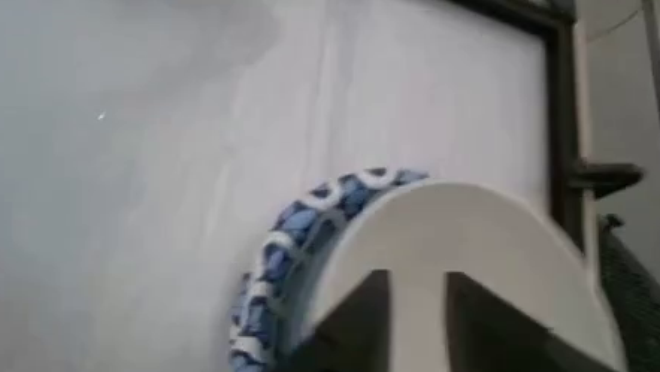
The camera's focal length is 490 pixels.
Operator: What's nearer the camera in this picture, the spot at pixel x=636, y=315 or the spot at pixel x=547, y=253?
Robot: the spot at pixel x=547, y=253
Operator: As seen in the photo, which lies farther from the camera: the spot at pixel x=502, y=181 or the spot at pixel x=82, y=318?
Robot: the spot at pixel x=502, y=181
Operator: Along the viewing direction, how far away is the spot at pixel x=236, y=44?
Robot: 0.341 metres
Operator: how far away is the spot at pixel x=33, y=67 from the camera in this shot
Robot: 0.296 metres
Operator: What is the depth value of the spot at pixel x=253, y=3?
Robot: 0.356 metres
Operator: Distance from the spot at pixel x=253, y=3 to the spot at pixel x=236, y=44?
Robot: 0.037 metres
